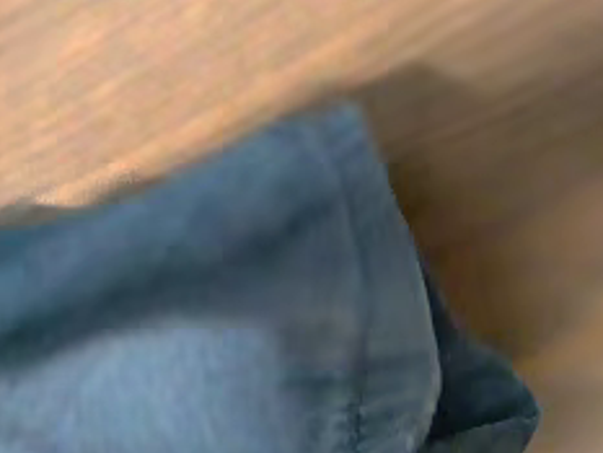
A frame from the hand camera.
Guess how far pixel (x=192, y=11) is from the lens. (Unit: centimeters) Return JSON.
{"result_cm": 32.6}
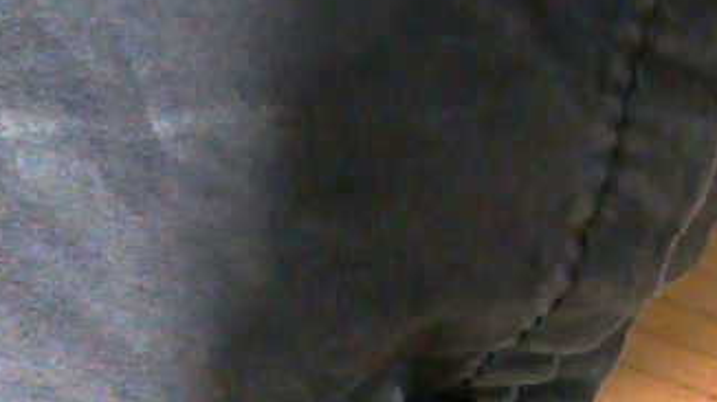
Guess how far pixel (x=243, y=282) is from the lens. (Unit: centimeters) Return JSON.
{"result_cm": 9.7}
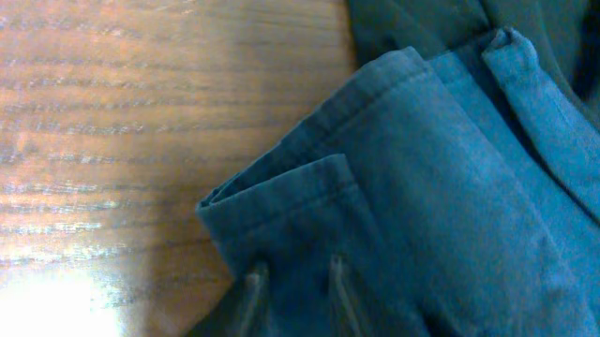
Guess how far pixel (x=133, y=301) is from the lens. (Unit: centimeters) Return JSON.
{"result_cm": 9.6}
